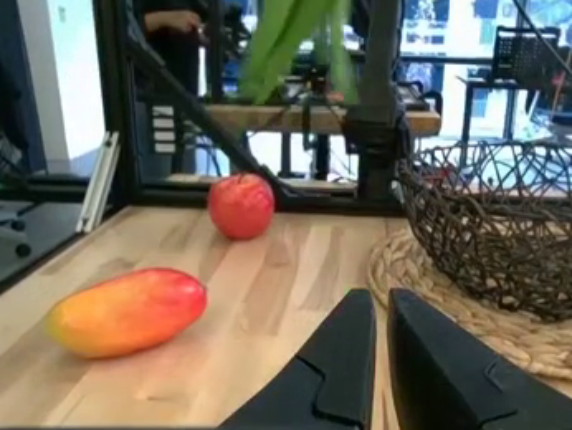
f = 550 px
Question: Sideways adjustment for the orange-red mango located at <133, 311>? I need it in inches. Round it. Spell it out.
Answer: left seven inches

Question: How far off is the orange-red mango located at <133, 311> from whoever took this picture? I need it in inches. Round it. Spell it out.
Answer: sixteen inches

